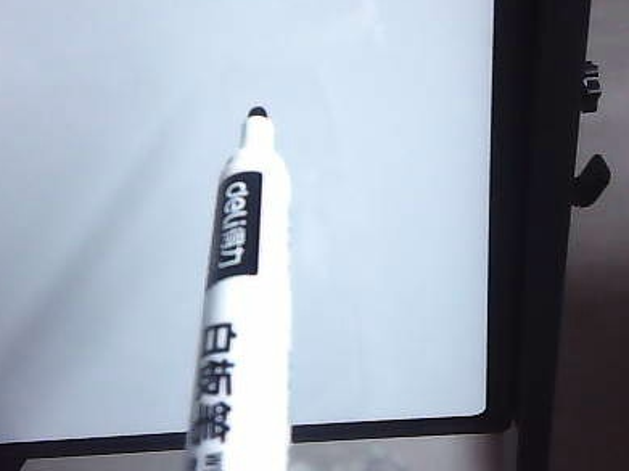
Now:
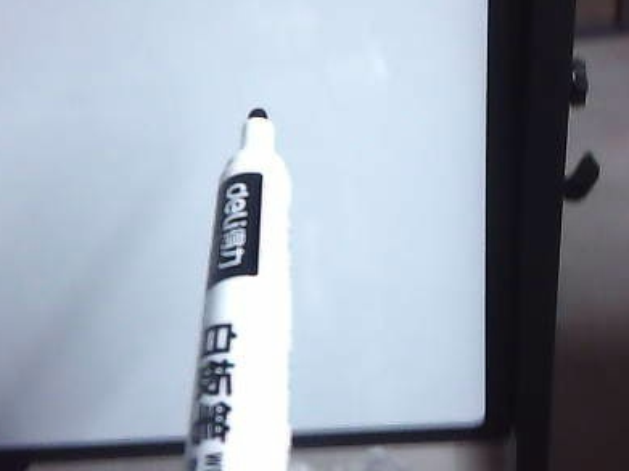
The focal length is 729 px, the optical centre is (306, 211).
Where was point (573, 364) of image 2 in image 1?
[571, 310]
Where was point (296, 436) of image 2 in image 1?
[296, 431]
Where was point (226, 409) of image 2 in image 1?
on the gripper
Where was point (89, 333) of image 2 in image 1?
[77, 335]
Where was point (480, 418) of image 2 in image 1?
[480, 409]
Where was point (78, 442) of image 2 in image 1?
[72, 438]
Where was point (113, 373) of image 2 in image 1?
[104, 373]
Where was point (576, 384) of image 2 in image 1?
[574, 331]
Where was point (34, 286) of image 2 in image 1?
[17, 292]
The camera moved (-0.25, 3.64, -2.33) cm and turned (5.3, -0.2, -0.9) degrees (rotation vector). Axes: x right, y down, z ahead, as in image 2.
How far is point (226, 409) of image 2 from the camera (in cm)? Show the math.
Match in image 1: it moves with the camera, so can't triangulate
Depth by eye ≈ 10.2 cm
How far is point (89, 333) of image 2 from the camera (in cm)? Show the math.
Match in image 1: (77, 335)
Lens distortion: small
With the camera's turn undone = (77, 335) rotated by (-5.3, 0.2, 0.9) degrees = (73, 402)
Parallax in y = 402 - 333 = 69 px
Pixels from centre = 402 - 211 = 191 px
Depth = (focal length · move down - pixels from centre · move ahead) / parallax = (729 · 3.64 - 191 · (-2.33)) / 69 = (2653.56 - (-445.03)) / 69 = 3098.59 / 69 = 44.9 cm
